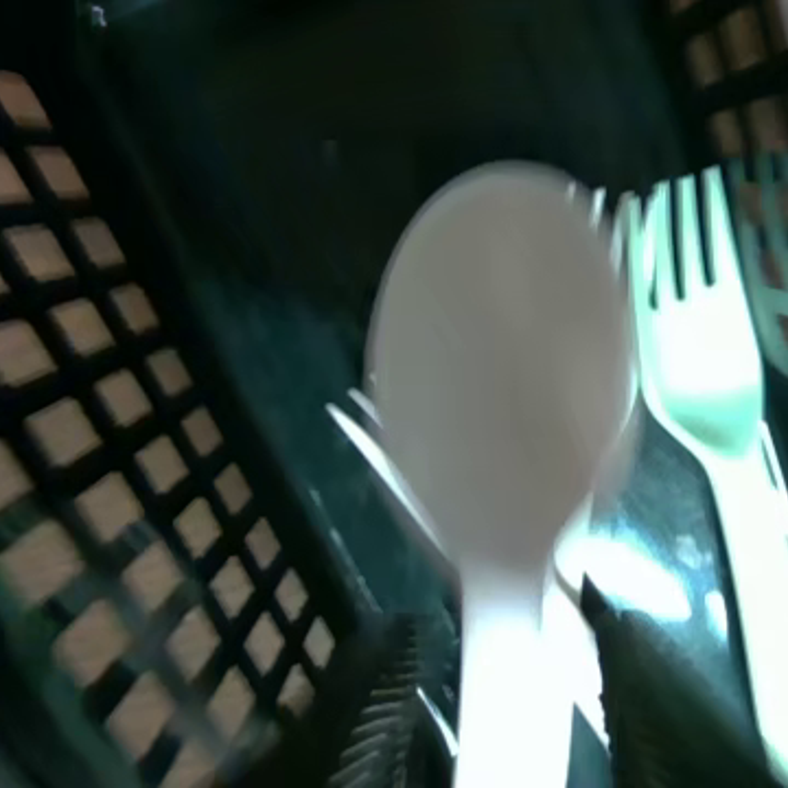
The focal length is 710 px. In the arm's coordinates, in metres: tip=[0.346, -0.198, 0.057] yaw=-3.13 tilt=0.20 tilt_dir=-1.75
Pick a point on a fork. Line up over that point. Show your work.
Fork: at (697, 340)
Where the gripper would land: (486, 491)
Gap right in the picture ≈ 0.041 m
Gap up in the picture ≈ 0.032 m
Picture right, in the arm's axes = (cos(yaw), sin(yaw)) = (cos(-3.13), sin(-3.13)) = (-1.000, -0.012)
Picture up, in the arm's axes = (-sin(yaw), cos(yaw)) = (0.012, -1.000)
Move = gap right × picture right + gap up × picture up = 0.041 × (-1.000, -0.012) + 0.032 × (0.012, -1.000) = (-0.041, -0.032) m
New position = tip + move = (0.346, -0.198) + (-0.041, -0.032) = (0.305, -0.230) m
Length of the move = √((-0.041)² + (-0.032)²) = 0.052 m
Lined up before the move (within 0.02 m)? 0.052 ≥ 0.02, so no
